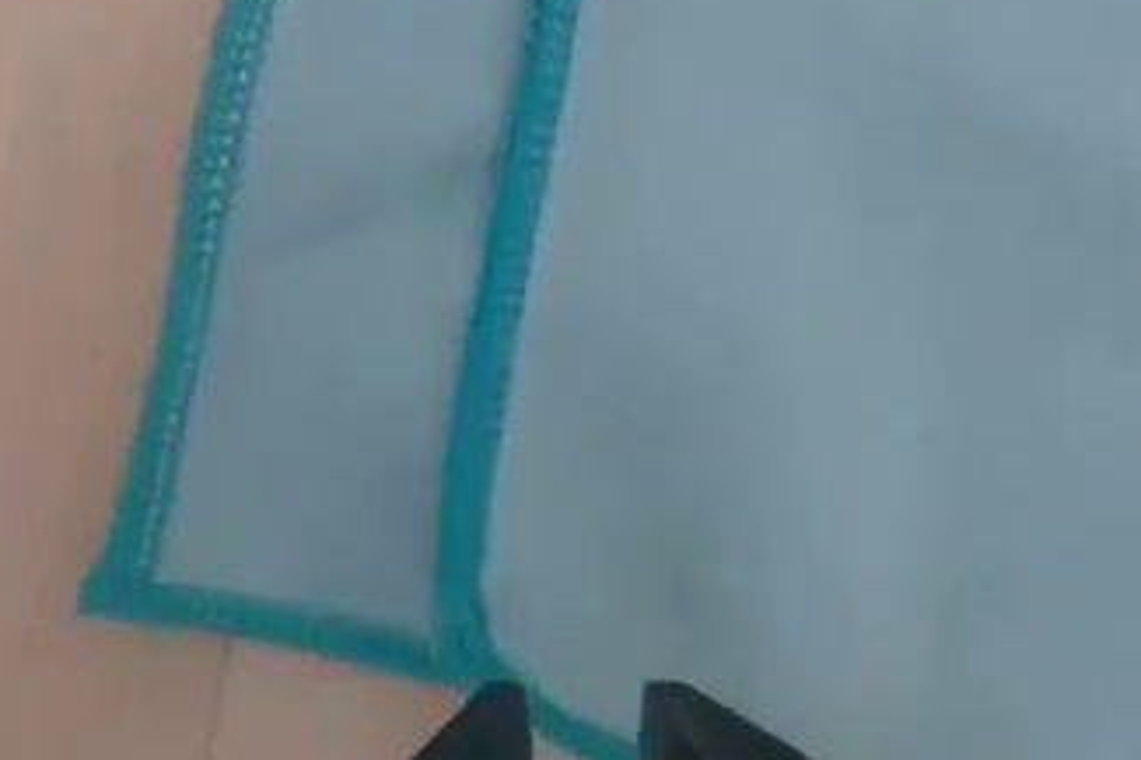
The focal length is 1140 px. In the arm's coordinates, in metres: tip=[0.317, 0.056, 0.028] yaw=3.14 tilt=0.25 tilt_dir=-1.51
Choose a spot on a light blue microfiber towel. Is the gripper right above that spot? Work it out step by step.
Light blue microfiber towel: at (876, 316)
Spot straight below the gripper: (558, 635)
Gap right in the picture ≈ 0.040 m
Gap up in the picture ≈ 0.041 m
Picture right, in the arm's axes = (cos(yaw), sin(yaw)) = (cos(3.14), sin(3.14)) = (-1.000, 0.002)
Picture up, in the arm's axes = (-sin(yaw), cos(yaw)) = (-0.002, -1.000)
Move = gap right · picture right + gap up · picture up = 0.040 · (-1.000, 0.002) + 0.041 · (-0.002, -1.000) = (-0.040, -0.041) m
Target = tip + move = (0.317, 0.056) + (-0.040, -0.041) = (0.277, 0.015) m
Distance to move = √((-0.040)² + (-0.041)²) = 0.057 m
Lined up (within 0.02 m)? 0.057 ≥ 0.02, so no
